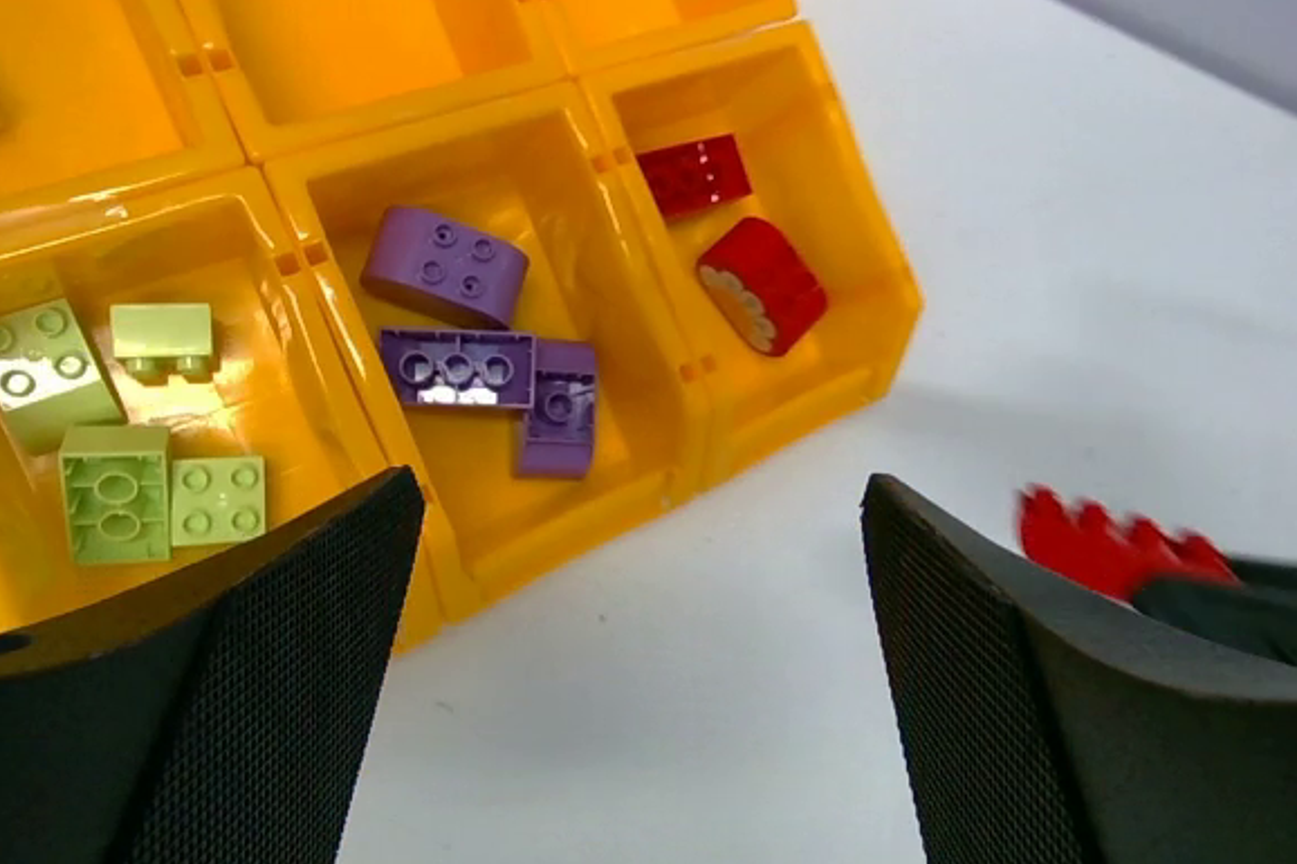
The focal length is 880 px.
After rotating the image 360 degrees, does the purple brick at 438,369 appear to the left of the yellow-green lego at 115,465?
no
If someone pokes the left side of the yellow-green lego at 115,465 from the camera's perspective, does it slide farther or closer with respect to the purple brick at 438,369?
closer
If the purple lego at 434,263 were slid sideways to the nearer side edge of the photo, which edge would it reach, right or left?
left
